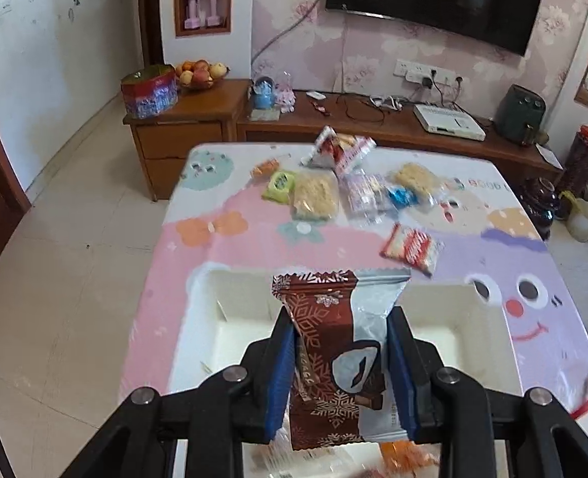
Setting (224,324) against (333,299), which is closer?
(333,299)

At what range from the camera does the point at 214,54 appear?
49.97 inches

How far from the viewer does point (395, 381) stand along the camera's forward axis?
0.086 metres

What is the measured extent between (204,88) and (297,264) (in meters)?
1.168

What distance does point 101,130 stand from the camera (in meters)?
2.020

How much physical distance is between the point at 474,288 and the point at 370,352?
250 millimetres

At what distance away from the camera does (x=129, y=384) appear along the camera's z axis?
295mm

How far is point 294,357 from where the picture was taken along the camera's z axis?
3.95 inches

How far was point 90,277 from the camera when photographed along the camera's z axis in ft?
3.807

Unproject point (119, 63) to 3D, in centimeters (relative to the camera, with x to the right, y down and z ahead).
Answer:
(-163.5, -154.7, 216.6)

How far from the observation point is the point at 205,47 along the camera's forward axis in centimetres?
124.3

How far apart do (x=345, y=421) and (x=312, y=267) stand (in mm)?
311

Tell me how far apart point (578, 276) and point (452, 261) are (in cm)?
148.5

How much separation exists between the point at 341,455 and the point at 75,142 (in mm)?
2529

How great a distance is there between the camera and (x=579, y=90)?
3.594 ft

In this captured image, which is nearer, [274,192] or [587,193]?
[274,192]

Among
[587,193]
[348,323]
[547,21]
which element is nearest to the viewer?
[348,323]

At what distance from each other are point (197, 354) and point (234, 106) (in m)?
1.085

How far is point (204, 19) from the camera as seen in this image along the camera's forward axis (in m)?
1.184

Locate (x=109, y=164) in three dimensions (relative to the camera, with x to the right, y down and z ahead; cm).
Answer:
(-118.5, -45.7, 169.8)

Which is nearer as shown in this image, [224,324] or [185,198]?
[224,324]

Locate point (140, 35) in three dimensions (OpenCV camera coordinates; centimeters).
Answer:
(-153.5, -189.4, 224.0)

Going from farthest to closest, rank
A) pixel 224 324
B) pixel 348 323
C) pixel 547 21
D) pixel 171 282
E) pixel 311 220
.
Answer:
pixel 547 21
pixel 311 220
pixel 171 282
pixel 224 324
pixel 348 323
